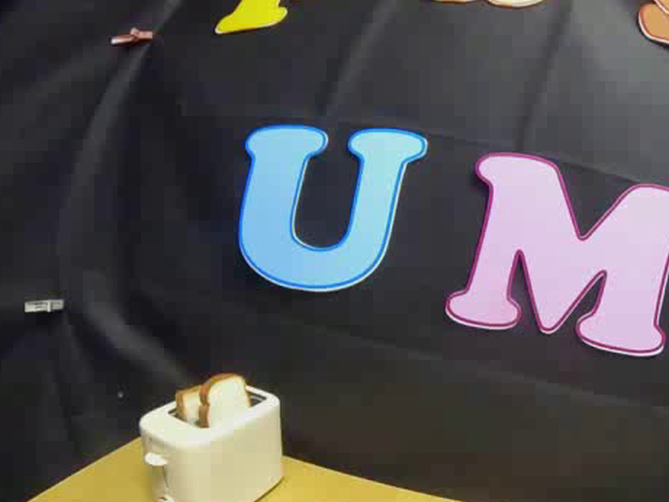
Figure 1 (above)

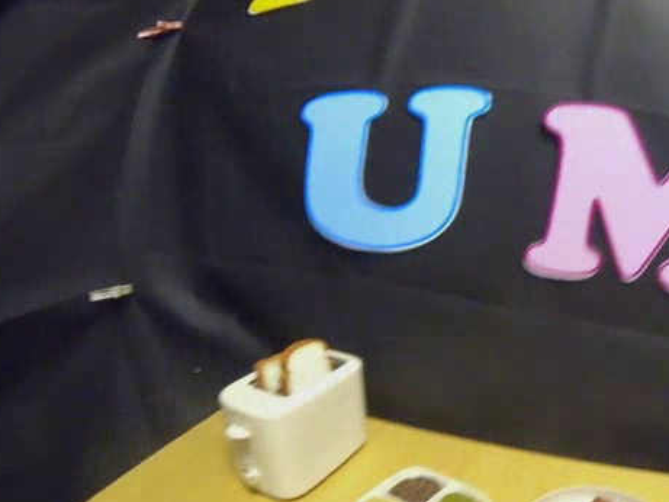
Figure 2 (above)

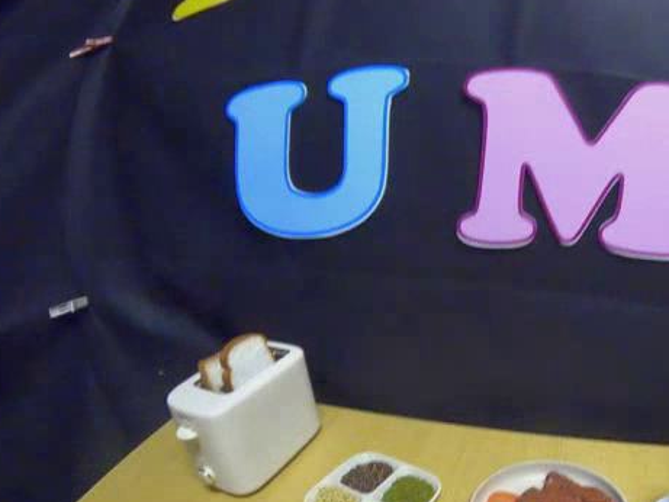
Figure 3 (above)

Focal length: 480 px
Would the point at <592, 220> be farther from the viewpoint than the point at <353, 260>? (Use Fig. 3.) no
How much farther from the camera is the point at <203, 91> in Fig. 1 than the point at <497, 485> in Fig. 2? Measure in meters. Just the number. 0.335
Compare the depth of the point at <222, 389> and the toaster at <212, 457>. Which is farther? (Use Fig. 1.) point at <222, 389>
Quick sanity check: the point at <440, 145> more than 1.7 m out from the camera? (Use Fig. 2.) no
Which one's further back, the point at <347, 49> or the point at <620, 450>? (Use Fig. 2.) point at <347, 49>
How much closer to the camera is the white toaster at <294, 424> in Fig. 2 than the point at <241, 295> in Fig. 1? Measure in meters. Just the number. 0.270
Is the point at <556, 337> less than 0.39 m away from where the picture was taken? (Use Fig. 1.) no
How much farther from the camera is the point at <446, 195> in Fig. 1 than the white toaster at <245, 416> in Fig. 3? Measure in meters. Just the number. 0.104
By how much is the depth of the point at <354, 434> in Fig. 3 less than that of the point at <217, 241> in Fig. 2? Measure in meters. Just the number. 0.243
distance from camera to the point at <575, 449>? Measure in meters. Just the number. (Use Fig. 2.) 0.674
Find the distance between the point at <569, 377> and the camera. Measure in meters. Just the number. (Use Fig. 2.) 0.668
